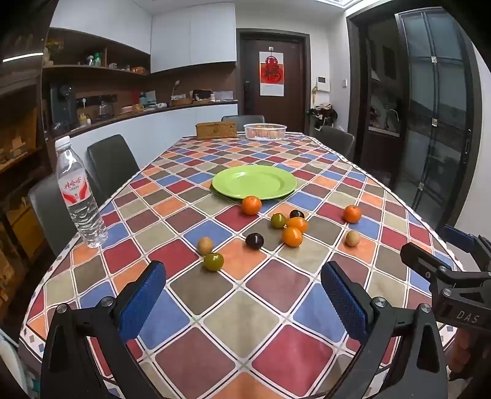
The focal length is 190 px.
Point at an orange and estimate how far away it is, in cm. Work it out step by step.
Location: (292, 236)
Edges: (292, 226), (292, 246)
Apparent span = 246 - 226 = 20 px
True span ≈ 3.2 cm
Distance from the camera = focal length * true span / apparent span = 190 * 3.2 / 20 = 30.4 cm
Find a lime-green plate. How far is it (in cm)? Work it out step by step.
Location: (239, 182)
Edges: (212, 180), (296, 184)
Apparent span = sqrt((296 - 212)^2 + (184 - 180)^2) = 84 px
True span ≈ 22.0 cm
Distance from the camera = focal length * true span / apparent span = 190 * 22.0 / 84 = 49.8 cm
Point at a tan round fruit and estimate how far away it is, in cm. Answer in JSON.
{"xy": [353, 237], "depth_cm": 28.8}
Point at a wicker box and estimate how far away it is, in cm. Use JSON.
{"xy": [226, 129], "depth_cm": 110.8}
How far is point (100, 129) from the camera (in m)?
0.898
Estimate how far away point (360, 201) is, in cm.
42.9
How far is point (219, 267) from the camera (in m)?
0.260
